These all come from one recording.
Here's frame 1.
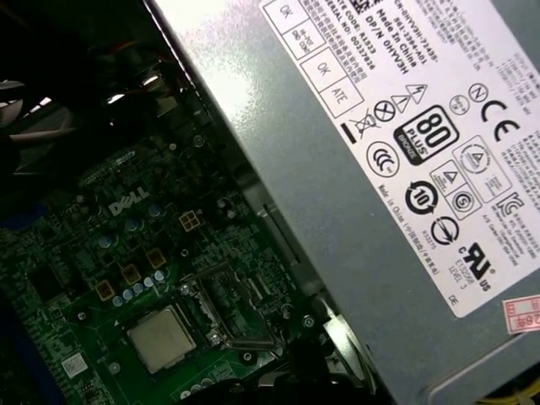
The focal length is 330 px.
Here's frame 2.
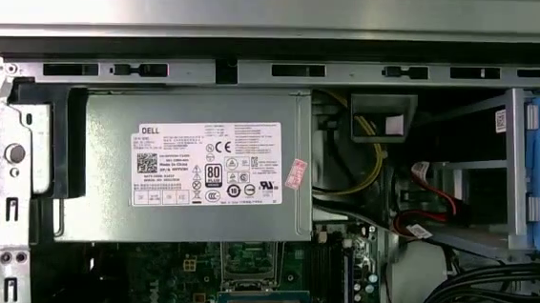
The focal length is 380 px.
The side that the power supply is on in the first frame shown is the right.
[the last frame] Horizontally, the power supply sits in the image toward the left.
